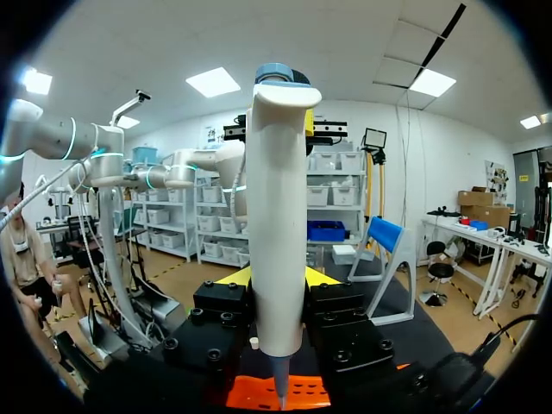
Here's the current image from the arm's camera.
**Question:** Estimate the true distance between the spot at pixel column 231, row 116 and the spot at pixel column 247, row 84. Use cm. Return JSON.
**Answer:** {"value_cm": 85.0}

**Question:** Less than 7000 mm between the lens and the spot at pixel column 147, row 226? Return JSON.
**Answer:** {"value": true}

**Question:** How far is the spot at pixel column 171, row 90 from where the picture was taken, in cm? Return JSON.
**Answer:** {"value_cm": 202.4}

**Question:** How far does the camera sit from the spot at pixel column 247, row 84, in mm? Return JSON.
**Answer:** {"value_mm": 2180}

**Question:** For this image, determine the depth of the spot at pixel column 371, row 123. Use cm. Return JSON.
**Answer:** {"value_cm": 244.4}

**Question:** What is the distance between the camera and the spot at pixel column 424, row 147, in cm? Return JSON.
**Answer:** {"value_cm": 225.7}

